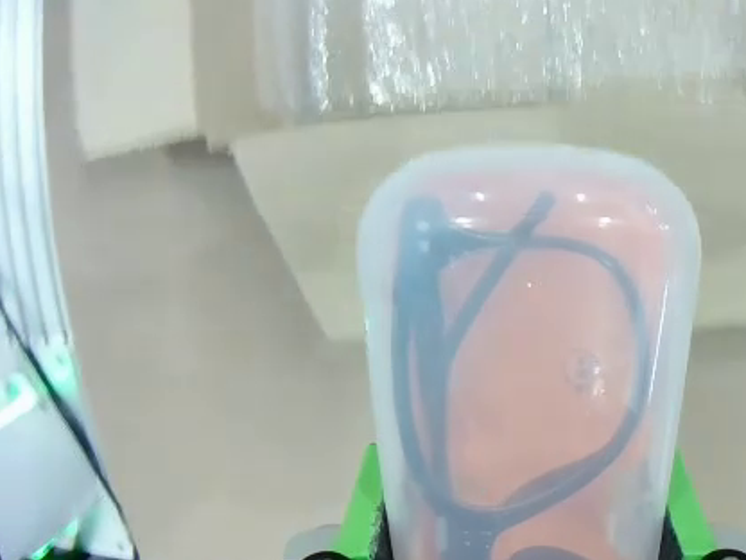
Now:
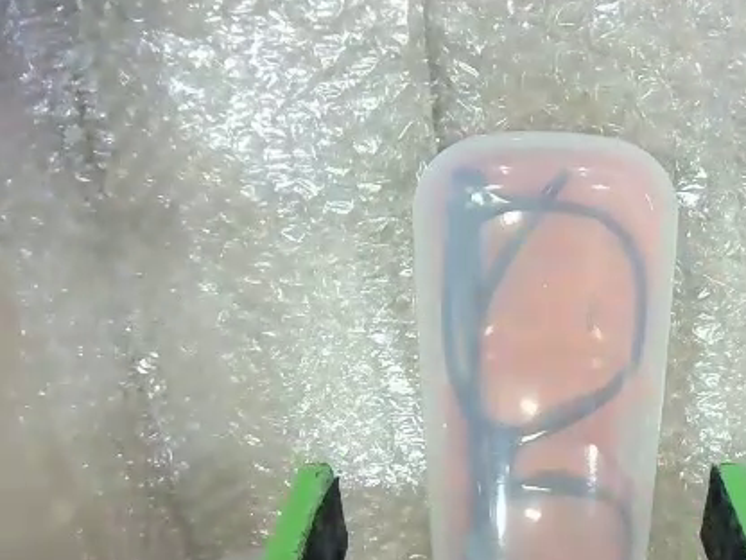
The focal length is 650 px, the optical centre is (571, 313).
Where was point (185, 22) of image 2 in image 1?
out of view
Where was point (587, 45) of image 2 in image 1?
out of view
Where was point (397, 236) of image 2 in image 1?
out of view
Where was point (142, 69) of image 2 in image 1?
out of view
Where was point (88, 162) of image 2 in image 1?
out of view
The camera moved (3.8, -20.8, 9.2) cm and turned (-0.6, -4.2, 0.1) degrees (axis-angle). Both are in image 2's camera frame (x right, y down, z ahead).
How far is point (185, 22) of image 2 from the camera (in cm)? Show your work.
Match in image 1: out of view, so can't triangulate
Depth by eye ≈ 14.8 cm
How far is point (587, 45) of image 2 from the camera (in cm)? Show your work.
Match in image 1: out of view, so can't triangulate
Depth by eye ≈ 14.8 cm
